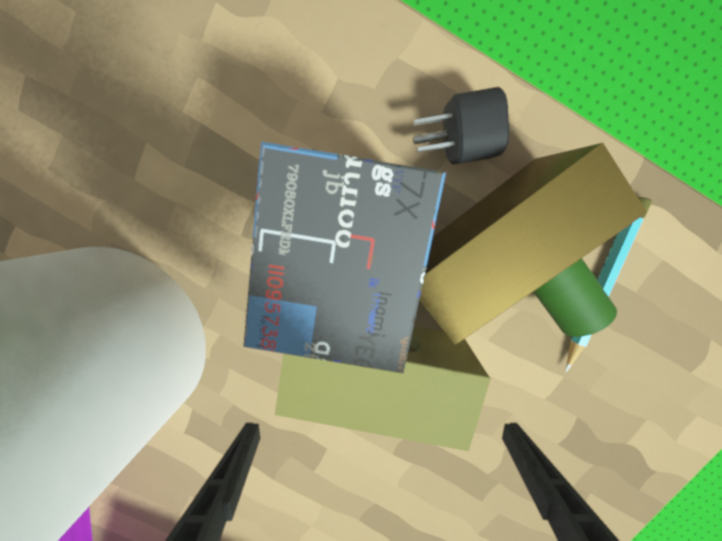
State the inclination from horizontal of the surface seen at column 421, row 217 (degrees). About 0°.
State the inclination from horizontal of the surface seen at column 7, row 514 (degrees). About 90°.
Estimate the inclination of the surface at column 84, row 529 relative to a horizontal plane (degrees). About 90°.
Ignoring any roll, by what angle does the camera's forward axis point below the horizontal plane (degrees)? About 77°.
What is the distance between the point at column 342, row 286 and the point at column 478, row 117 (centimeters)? About 11.0 centimetres.
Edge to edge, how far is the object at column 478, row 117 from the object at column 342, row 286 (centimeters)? About 1.6 centimetres.
